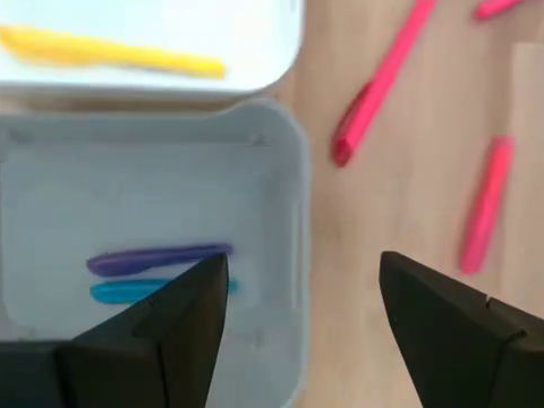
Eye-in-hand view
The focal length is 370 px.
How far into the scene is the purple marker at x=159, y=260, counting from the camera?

About 0.229 metres.

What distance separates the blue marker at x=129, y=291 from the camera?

About 0.228 metres.

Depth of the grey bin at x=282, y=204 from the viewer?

About 0.230 metres.

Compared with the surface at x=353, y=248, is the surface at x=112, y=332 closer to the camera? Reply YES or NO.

YES.

